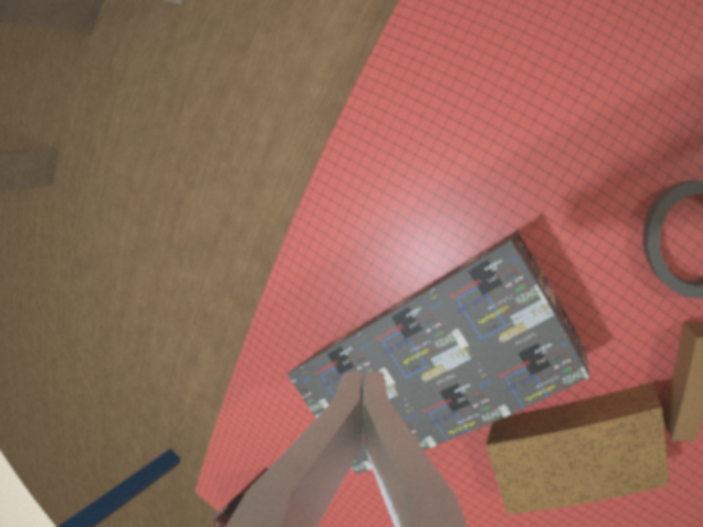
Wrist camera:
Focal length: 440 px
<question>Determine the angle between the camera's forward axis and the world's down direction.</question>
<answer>28°</answer>
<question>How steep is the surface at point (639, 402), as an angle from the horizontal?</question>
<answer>90°</answer>
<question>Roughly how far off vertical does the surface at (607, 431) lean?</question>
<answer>89°</answer>
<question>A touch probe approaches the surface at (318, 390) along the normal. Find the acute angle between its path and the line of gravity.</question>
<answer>0°</answer>
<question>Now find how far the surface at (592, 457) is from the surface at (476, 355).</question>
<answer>15 centimetres</answer>
